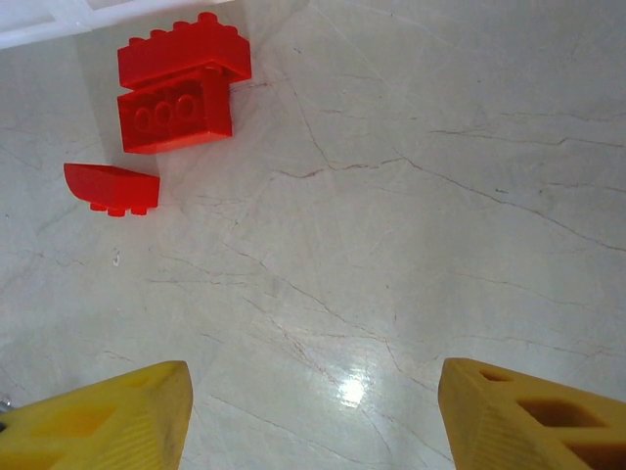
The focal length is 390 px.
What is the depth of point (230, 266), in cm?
22.1
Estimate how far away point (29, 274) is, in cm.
31.5
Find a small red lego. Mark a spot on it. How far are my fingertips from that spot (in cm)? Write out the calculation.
Where the fingertips would meet: pixel (314, 381), depth ~ 9.3 cm
Small red lego: pixel (111, 186), depth ~ 21.4 cm
Forward = object depth - fingertip depth = 21.4 - 9.3 = 12.1 cm
Right of the fingertips ~ -11.2 cm
Down from the fingertips ~ -6.3 cm
Distance = sqrt(forward**2 + right**2 + down**2) = sqrt(12.1**2 + (-11.2)**2 + (-6.3)**2) = 17.7 cm
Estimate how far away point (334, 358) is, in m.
0.20
